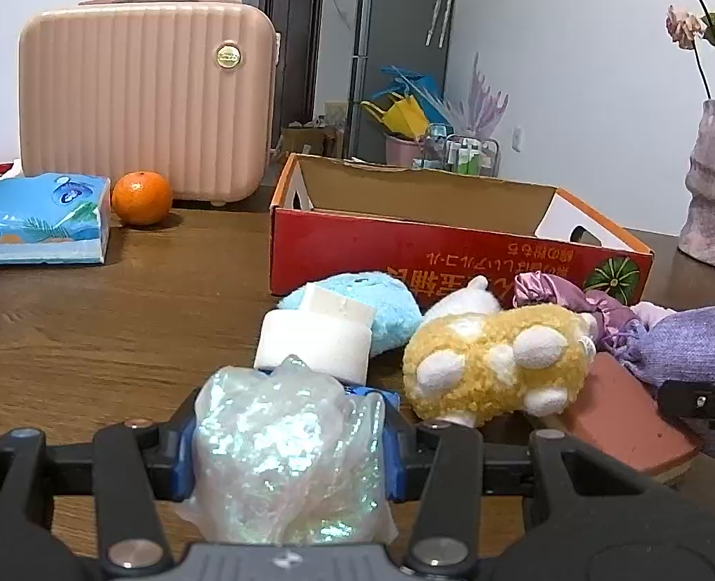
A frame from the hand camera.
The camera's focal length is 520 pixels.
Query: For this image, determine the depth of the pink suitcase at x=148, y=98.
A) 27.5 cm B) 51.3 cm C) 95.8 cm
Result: B
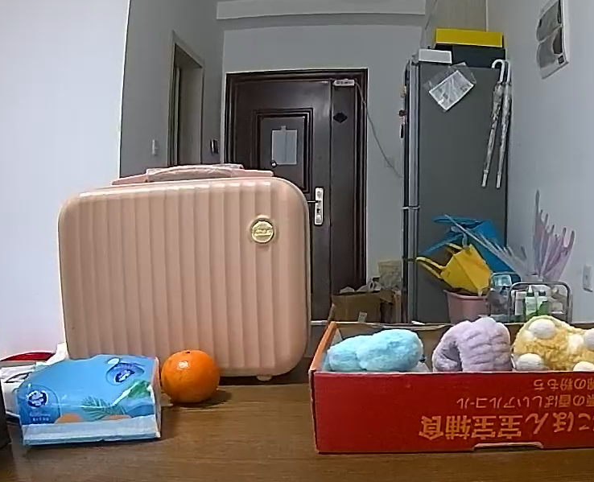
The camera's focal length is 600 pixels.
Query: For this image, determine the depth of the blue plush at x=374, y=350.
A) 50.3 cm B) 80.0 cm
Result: A
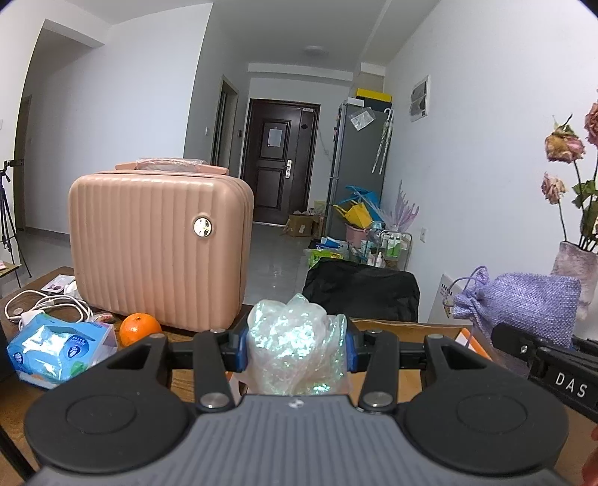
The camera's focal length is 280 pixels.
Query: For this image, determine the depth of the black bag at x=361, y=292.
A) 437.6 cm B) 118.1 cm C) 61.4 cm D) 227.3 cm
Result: B
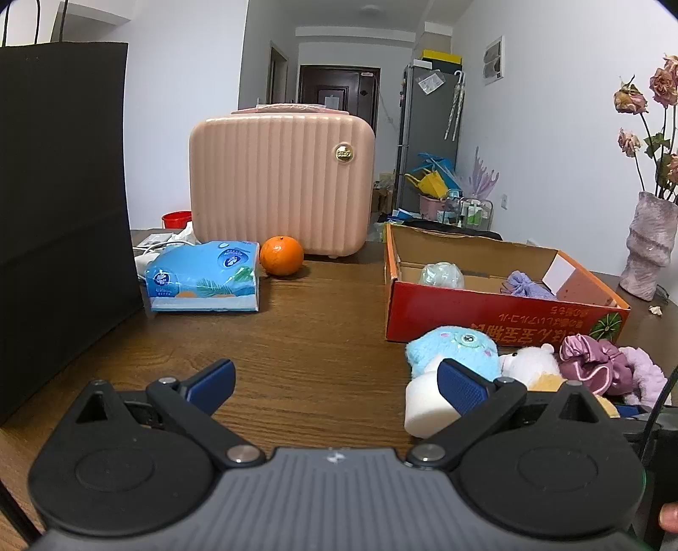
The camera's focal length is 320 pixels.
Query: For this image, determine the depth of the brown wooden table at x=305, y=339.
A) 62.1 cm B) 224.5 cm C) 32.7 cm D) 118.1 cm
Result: C
